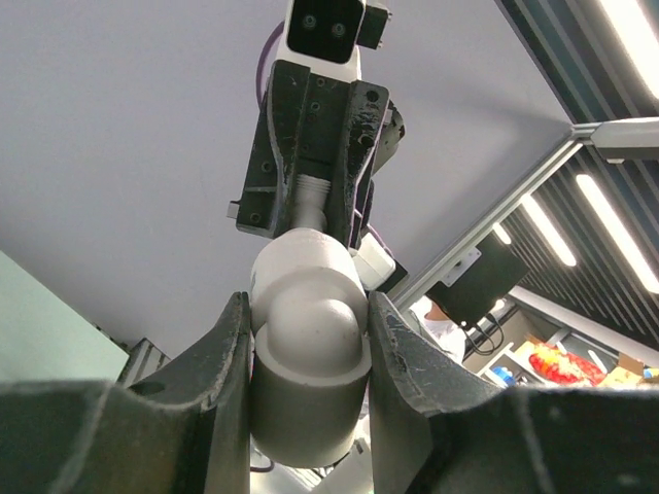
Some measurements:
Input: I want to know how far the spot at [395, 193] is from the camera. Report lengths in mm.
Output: 864 mm.
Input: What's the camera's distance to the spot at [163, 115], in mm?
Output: 758 mm.
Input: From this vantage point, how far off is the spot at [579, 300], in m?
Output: 4.563 m.
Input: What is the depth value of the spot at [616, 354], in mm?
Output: 4130 mm.
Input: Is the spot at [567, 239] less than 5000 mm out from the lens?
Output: Yes.
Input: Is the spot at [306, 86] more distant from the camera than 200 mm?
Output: Yes.
